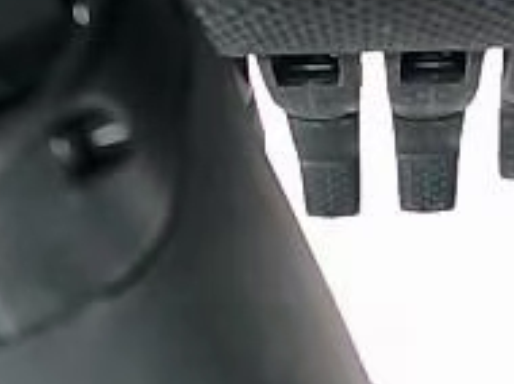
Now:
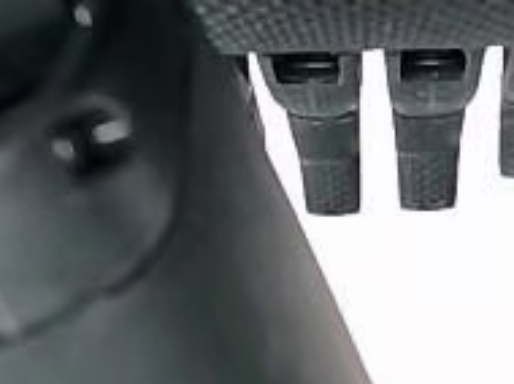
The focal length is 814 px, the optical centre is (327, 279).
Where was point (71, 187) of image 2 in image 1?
on the gripper
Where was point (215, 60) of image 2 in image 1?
on the gripper
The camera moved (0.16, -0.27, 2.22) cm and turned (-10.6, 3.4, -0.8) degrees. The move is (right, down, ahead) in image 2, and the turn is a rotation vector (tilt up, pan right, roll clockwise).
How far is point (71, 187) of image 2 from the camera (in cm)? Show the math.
Match in image 1: it moves with the camera, so can't triangulate
Depth by eye ~ 5.1 cm
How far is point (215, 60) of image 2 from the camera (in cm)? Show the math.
Match in image 1: it moves with the camera, so can't triangulate
Depth by eye ~ 6.1 cm
